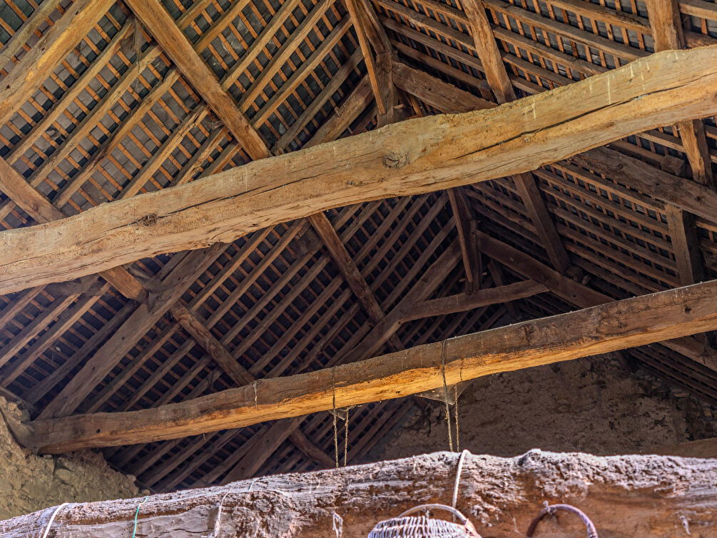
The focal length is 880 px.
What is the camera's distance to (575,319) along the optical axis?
5003mm

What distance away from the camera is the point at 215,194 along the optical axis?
11.2 ft

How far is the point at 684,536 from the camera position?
222 cm

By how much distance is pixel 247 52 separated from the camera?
5.15 m

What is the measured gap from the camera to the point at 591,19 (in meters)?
4.12

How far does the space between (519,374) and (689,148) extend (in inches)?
178

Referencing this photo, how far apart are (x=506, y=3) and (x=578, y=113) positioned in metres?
1.56

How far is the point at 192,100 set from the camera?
517 cm

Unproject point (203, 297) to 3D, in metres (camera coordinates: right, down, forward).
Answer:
(-1.06, 0.20, 5.95)

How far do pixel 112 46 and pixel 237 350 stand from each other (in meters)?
2.73

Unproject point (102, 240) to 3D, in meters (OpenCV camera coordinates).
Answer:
(-1.05, -0.12, 3.55)

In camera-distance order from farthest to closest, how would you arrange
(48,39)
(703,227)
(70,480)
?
(70,480) > (703,227) > (48,39)

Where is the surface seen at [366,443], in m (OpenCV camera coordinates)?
(0.07, 1.70, 8.53)

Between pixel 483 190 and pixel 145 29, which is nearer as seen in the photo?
pixel 145 29

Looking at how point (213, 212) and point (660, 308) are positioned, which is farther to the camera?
point (660, 308)

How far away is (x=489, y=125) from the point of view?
10.3ft

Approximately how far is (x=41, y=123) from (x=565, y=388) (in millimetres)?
5519

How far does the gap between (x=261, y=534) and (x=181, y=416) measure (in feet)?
11.0

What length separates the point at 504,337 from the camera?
5.16 metres

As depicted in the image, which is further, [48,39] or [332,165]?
[48,39]

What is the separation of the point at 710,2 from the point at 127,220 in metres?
2.51

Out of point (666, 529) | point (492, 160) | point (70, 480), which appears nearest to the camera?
point (666, 529)

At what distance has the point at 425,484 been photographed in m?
2.44
